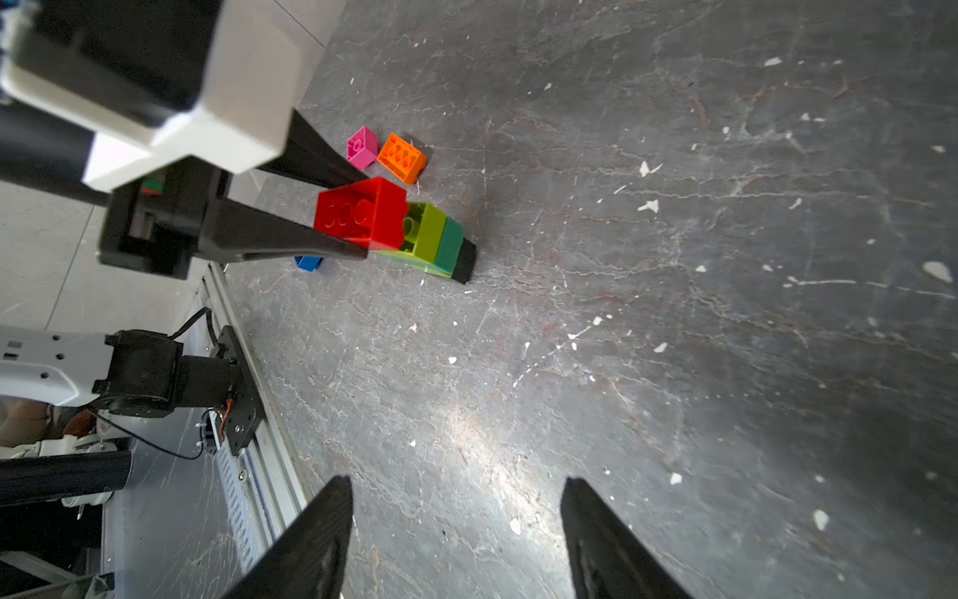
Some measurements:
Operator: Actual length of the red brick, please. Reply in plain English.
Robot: Maybe 2.1 inches.
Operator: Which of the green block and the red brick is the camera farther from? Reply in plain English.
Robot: That's the green block.
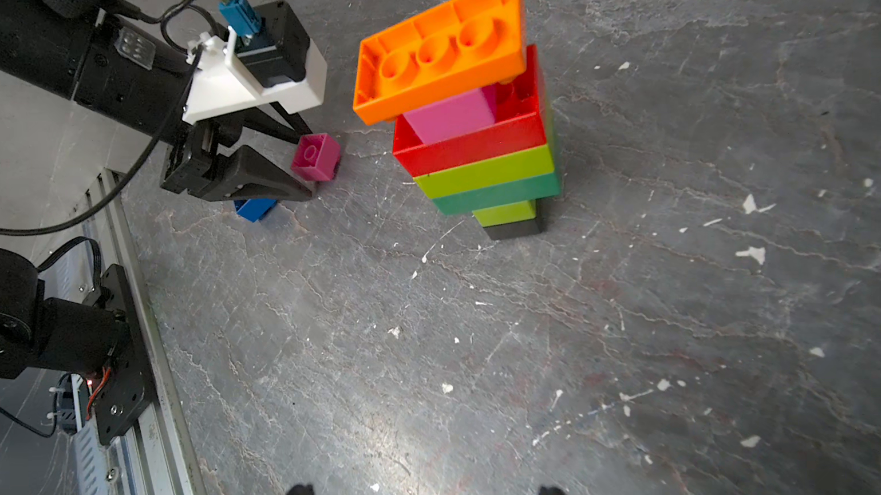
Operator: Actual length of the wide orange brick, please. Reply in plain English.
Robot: Maybe 2.5 inches.
